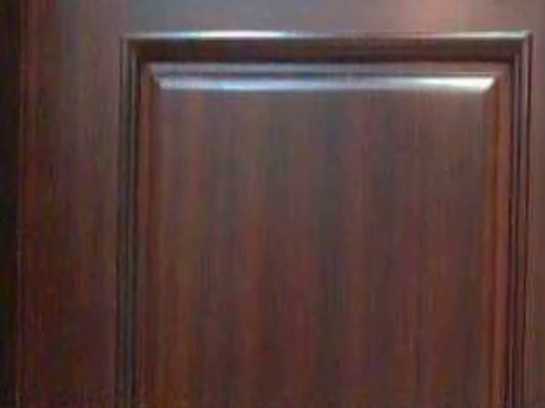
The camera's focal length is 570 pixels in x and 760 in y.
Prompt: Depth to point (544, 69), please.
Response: It's roughly 59.2 cm from the lens.

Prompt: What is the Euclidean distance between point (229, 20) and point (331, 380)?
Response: I'd say 32.1 cm.

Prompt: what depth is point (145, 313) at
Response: About 66.1 cm.

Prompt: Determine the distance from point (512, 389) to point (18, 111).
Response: ~59.3 cm

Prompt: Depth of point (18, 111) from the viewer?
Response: It's roughly 70.0 cm from the lens.

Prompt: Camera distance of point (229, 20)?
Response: Estimated at 67.2 cm.

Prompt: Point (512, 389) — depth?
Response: The depth is 56.8 cm.

